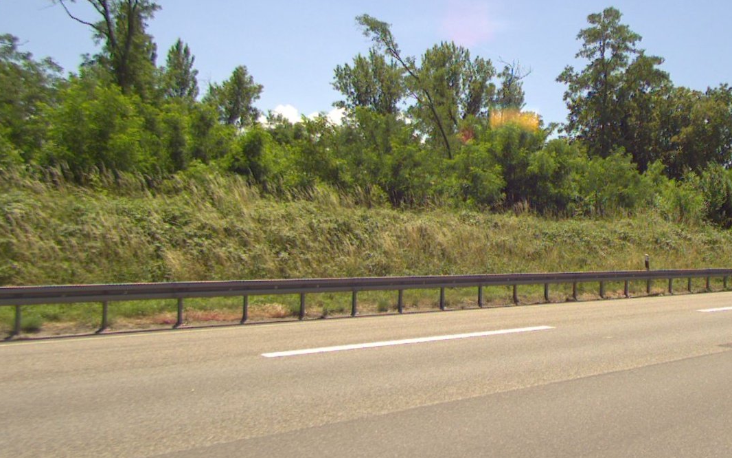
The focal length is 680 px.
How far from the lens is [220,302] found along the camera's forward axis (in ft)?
50.0

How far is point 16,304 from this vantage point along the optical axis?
40.6ft

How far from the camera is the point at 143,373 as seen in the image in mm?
8600

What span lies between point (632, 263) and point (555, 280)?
6046 millimetres

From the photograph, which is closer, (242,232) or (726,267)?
(242,232)

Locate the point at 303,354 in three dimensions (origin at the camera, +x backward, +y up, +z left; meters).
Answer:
(-9.90, -1.72, 0.86)

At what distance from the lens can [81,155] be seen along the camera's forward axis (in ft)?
78.7

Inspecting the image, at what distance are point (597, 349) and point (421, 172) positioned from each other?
80.3 ft

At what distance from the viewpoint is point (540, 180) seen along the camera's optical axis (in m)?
30.9

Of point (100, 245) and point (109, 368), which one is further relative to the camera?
point (100, 245)

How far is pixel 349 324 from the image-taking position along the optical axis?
13.3 meters

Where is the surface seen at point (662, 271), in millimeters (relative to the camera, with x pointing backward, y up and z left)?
(-22766, -1440, -10408)

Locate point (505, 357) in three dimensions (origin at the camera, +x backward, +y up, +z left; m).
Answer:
(-9.05, -1.68, -1.89)

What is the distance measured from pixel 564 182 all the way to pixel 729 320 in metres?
18.8

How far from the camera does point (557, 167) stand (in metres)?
29.9

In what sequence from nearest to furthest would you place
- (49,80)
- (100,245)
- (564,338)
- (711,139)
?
(564,338)
(100,245)
(49,80)
(711,139)

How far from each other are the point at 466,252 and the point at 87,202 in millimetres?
10619

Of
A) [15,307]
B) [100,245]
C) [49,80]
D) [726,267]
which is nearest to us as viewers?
[15,307]

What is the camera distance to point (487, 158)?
32.2 meters

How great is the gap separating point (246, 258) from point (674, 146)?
192ft

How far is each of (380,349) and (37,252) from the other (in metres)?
8.46

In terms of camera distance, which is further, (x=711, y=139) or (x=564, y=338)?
(x=711, y=139)

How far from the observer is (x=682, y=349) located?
9492 millimetres
